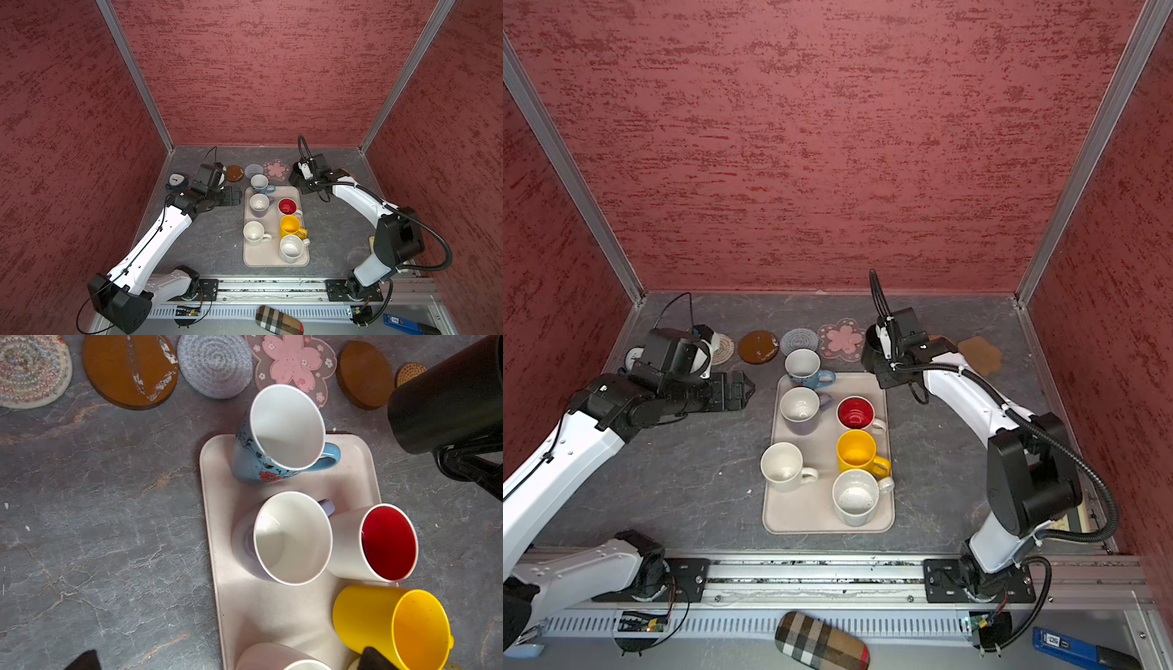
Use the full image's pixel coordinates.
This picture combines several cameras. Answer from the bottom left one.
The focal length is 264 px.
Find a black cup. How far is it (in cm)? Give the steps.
Pixel: (465, 391)
Edges: (450, 357), (479, 436)
Span in pixels = sqrt((479 - 450)**2 + (436 - 357)**2) = 84 px
Actual span ~ 7.7 cm
Distance = focal length * actual span / span in pixels = 264 * 7.7 / 84 = 24.2 cm
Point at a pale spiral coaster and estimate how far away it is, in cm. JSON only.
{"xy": [13, 358], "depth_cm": 28.5}
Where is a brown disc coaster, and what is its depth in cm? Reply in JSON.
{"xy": [363, 374], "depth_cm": 42.7}
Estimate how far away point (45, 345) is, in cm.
29.8
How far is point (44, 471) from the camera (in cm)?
28.1
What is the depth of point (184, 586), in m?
0.304
